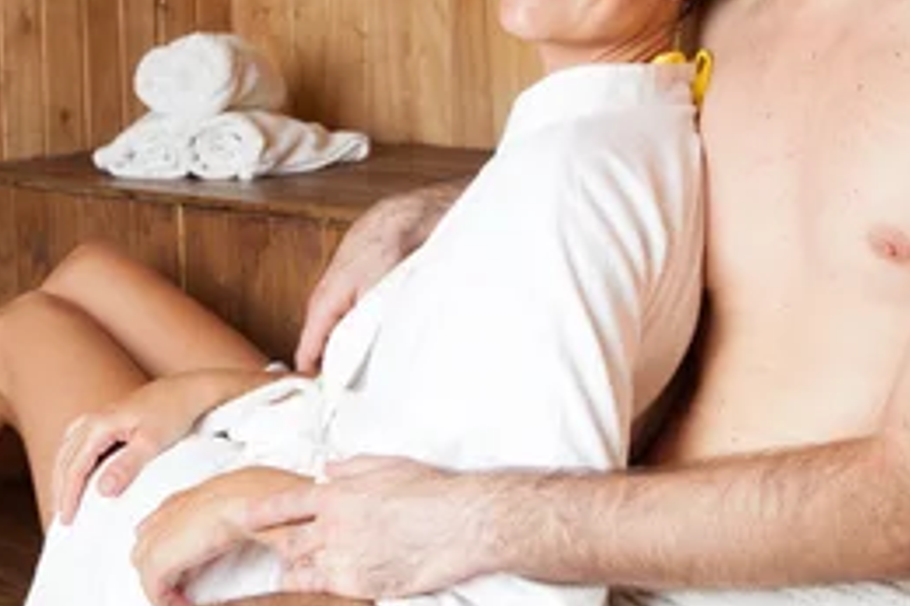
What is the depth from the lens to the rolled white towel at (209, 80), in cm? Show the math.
Opposite edges: (134, 92), (282, 78)
True span across the view: about 21.5 cm
Span in pixels = sqrt((282 - 134)^2 + (92 - 78)^2) = 149 px
Focal length: about 2020 px
Distance from the camera = focal length * true span / span in pixels = 2020 * 21.5 / 149 = 291.5 cm
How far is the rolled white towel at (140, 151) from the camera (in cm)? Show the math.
Opposite edges: (90, 155), (191, 155)
True span across the view: about 14.2 cm
Span in pixels = 191 - 90 = 101 px
Distance from the camera = focal length * true span / span in pixels = 2020 * 14.2 / 101 = 284.0 cm
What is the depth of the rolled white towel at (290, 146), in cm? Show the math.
Opposite edges: (190, 146), (370, 146)
True span across the view: about 25.1 cm
Span in pixels = 370 - 190 = 180 px
Distance from the camera = focal length * true span / span in pixels = 2020 * 25.1 / 180 = 281.7 cm
